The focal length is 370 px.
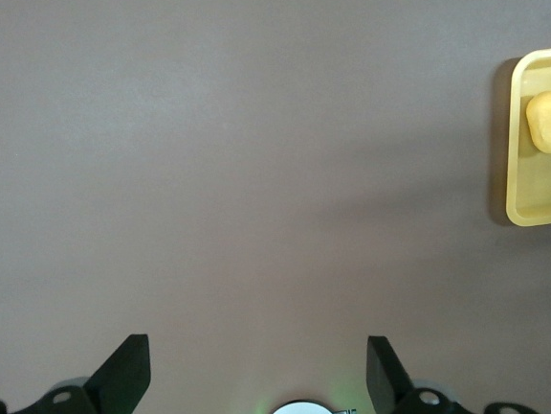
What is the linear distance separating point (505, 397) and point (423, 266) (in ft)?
1.033

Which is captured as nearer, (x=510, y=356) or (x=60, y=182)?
(x=60, y=182)

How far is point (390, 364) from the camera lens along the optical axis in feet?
0.406

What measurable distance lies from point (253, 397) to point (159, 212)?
385mm

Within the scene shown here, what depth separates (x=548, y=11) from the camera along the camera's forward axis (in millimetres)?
526

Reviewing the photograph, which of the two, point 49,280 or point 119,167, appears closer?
point 119,167

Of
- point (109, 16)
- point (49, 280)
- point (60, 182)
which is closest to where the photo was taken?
point (109, 16)

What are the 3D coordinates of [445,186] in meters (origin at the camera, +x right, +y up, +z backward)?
(0.271, 0.033, -0.585)

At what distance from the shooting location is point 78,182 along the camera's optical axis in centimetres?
59.9

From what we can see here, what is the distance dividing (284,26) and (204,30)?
0.116 meters

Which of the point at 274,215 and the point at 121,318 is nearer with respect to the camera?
the point at 274,215

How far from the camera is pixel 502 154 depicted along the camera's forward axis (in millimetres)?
572

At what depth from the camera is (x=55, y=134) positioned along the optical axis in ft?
1.910

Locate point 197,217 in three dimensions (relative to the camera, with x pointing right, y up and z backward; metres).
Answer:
(-0.127, -0.017, -0.607)

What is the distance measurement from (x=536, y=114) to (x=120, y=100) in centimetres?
62.2

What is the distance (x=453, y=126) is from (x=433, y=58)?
104 mm

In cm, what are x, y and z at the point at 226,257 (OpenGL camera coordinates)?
(-8.2, -8.4, -62.1)

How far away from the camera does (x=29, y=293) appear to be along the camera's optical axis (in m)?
0.645

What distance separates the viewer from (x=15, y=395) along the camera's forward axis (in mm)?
693

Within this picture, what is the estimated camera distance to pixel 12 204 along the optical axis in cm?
60.9

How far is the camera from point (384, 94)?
55.7 cm

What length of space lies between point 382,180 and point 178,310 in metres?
0.409

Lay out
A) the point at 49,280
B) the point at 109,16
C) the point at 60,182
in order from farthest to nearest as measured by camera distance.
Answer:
1. the point at 49,280
2. the point at 60,182
3. the point at 109,16
